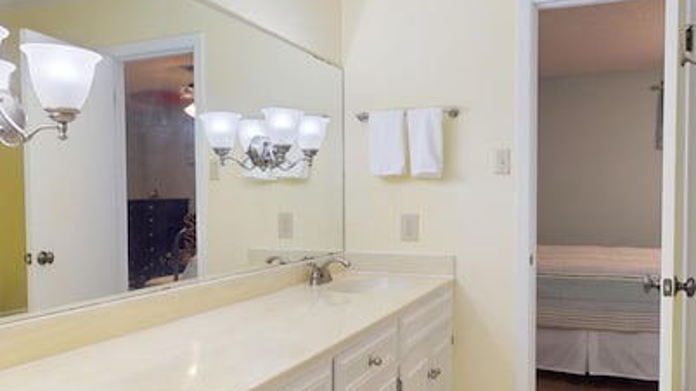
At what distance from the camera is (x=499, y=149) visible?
238 centimetres

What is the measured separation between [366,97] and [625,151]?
159 inches

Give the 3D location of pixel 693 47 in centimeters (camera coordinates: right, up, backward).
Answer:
(140, 60, -206)

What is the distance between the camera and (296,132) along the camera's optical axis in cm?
242

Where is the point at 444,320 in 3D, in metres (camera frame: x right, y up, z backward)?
(0.44, -0.56, -2.32)

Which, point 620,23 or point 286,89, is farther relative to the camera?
point 620,23

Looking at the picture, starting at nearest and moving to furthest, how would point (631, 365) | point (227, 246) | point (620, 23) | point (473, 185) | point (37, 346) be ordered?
1. point (37, 346)
2. point (227, 246)
3. point (473, 185)
4. point (631, 365)
5. point (620, 23)

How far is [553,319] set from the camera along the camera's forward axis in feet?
10.5

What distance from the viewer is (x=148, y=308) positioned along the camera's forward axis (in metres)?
1.61

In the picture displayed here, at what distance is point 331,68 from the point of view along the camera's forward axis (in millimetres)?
2667

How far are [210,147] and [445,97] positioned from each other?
1144 millimetres

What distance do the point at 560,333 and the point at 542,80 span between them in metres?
3.54

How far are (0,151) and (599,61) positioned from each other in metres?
5.10

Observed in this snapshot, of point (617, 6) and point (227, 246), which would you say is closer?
point (227, 246)

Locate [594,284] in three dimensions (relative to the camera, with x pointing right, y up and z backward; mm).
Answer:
(1521, -549, -3126)

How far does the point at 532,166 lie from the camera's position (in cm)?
234

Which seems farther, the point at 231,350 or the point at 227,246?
the point at 227,246

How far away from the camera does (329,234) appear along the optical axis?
2.64 meters

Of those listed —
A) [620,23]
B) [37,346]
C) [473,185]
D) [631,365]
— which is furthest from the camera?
[620,23]

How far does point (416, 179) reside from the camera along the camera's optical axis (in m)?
2.56

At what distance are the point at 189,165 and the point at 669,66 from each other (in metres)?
1.59

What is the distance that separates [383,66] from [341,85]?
0.78ft

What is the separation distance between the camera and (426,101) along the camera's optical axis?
2541 millimetres
